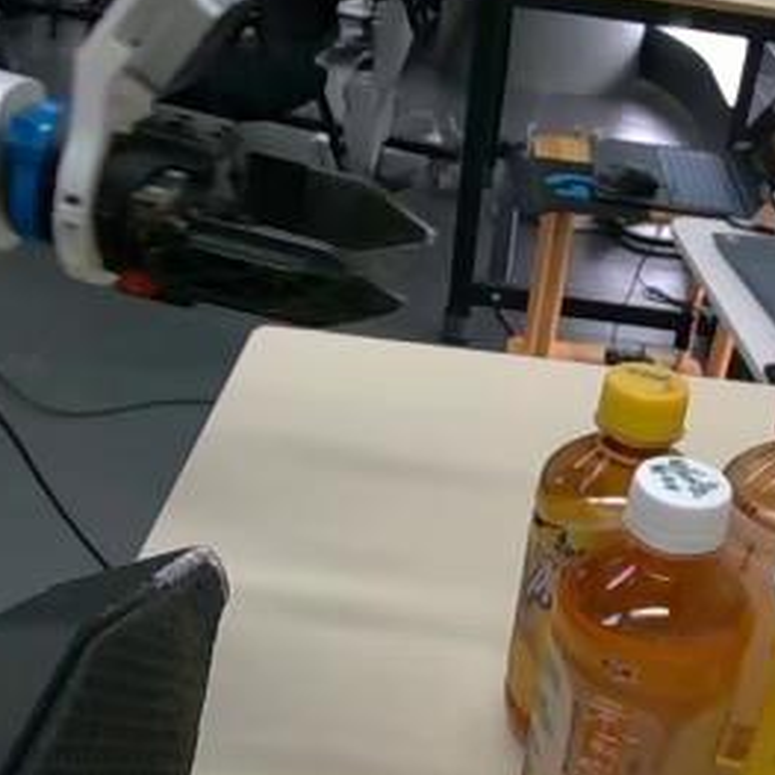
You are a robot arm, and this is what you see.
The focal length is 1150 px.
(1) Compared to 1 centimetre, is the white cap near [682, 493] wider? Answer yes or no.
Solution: Yes
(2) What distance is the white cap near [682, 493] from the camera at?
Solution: Around 35.2 centimetres
